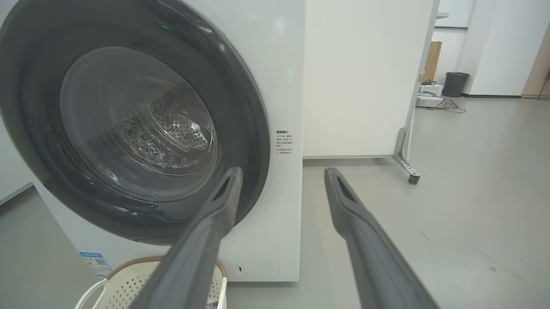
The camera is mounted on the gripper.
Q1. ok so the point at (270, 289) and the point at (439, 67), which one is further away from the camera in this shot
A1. the point at (439, 67)

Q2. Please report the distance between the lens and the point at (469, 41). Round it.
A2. around 242 centimeters

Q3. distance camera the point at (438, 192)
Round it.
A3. around 98 centimeters

